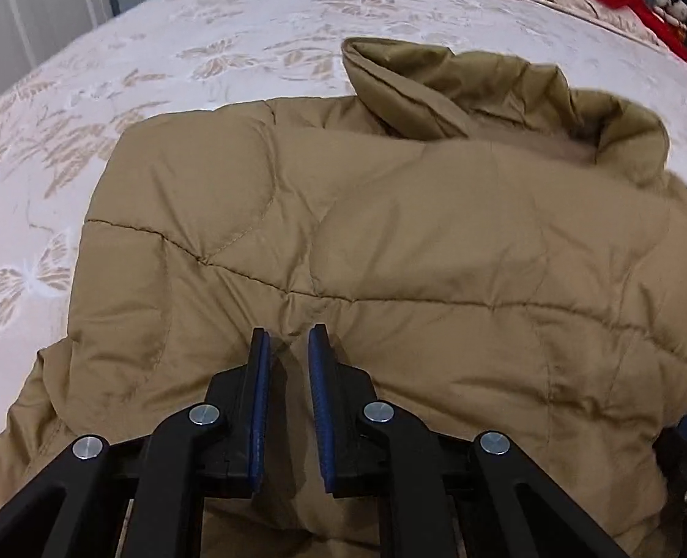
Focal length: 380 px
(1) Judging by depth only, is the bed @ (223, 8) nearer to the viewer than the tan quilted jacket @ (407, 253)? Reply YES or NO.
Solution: NO
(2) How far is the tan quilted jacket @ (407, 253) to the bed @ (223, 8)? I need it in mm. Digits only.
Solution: 603
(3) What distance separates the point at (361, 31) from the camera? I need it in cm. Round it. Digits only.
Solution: 40
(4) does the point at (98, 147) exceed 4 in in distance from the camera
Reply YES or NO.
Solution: YES
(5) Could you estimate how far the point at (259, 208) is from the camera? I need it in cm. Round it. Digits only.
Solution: 15
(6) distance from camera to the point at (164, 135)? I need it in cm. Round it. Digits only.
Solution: 16
